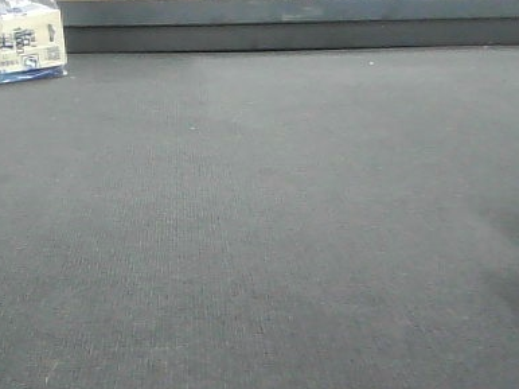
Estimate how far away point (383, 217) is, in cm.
46.1
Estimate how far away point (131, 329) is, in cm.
34.1
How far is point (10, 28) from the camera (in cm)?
84.5
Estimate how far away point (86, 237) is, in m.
0.44
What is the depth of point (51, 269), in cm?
39.7
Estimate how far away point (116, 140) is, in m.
0.64
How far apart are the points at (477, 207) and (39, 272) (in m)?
0.31
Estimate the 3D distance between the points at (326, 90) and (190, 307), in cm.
50.1
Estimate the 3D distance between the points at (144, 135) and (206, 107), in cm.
11.3
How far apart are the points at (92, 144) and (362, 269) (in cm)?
31.9
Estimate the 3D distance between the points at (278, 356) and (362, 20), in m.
0.83
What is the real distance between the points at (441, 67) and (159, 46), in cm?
41.9
